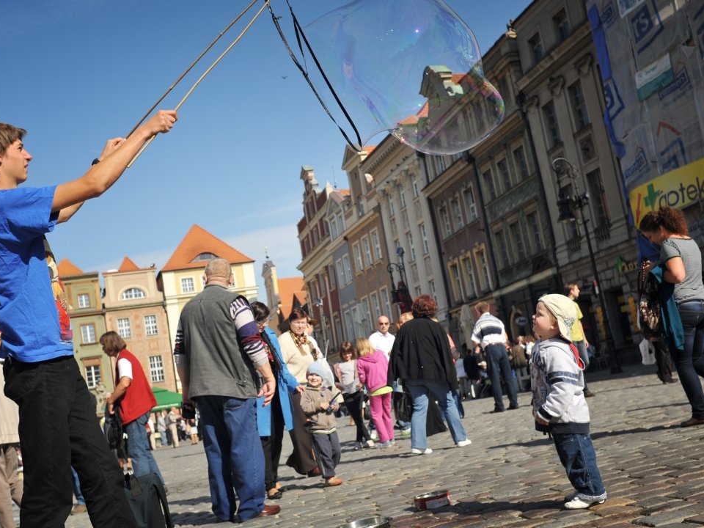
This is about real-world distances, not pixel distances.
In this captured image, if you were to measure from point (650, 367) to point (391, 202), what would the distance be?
111 feet

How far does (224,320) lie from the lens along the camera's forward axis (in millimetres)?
6793

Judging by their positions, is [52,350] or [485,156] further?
[485,156]

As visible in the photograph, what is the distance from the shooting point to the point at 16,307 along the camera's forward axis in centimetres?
348

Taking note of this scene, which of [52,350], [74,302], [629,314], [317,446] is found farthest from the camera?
[74,302]

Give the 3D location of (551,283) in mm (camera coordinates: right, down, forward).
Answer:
(8005, 783, 35130)

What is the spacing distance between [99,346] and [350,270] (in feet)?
77.1

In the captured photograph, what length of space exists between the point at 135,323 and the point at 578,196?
57328mm

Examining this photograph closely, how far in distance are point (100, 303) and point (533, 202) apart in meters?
50.4

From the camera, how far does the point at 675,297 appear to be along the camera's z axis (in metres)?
7.44

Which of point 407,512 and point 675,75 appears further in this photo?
point 675,75

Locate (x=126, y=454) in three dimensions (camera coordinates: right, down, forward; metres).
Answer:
(-2.40, 2.03, 9.11)

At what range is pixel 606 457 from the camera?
663cm

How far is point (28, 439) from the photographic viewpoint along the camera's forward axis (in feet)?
10.9

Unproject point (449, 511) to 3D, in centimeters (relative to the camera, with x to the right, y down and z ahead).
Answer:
(59, 150, 527)

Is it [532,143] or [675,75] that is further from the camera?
[532,143]

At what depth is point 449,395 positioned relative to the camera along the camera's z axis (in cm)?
1029

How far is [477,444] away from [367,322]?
52982mm

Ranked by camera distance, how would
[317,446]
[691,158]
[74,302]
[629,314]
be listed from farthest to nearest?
[74,302]
[629,314]
[691,158]
[317,446]

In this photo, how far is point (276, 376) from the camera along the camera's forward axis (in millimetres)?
8119

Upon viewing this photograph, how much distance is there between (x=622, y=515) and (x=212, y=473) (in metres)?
3.58

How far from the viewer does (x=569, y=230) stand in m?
33.9

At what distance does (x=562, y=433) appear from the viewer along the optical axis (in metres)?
4.72
